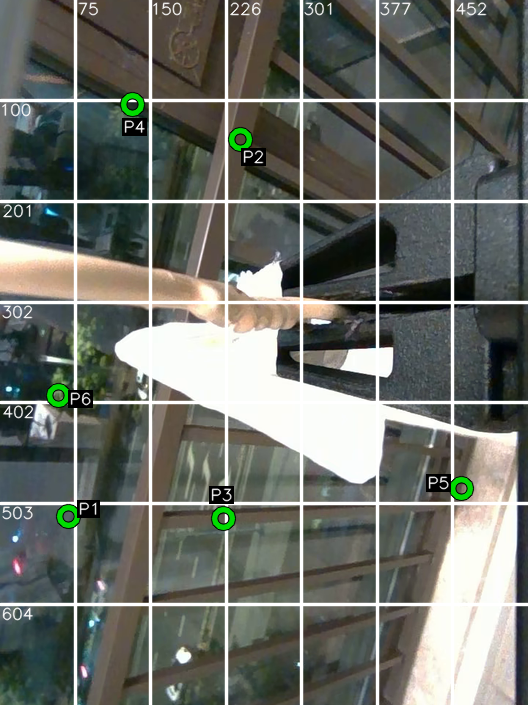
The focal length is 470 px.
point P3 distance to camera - 74.2 cm.
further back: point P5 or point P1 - Point P5.
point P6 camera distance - 58.2 cm.
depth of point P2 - 58.8 cm.
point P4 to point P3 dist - 58.9 cm.
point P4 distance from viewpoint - 56.6 cm.
